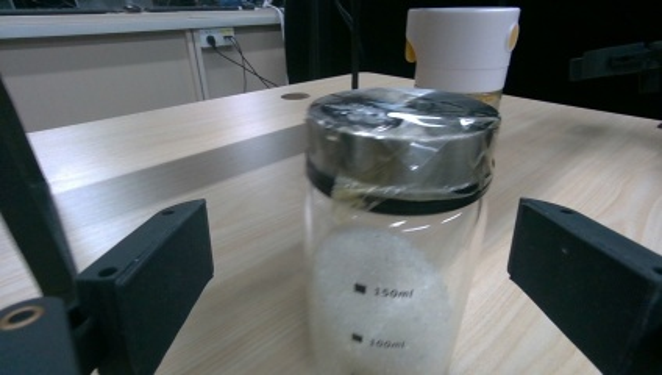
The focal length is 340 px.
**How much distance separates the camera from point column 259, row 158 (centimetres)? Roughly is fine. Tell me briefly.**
The depth of point column 259, row 158 is 38 centimetres.

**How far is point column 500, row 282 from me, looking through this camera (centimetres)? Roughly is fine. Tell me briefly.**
Point column 500, row 282 has a depth from the camera of 21 centimetres.

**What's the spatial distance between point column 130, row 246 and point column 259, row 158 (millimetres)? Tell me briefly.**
Measured point to point, point column 130, row 246 and point column 259, row 158 are 320 millimetres apart.

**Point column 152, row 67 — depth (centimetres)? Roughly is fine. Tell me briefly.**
The z-distance from the camera to point column 152, row 67 is 123 centimetres.

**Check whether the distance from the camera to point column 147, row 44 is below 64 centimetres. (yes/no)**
no

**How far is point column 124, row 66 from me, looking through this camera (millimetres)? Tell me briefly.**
The depth of point column 124, row 66 is 1170 millimetres.

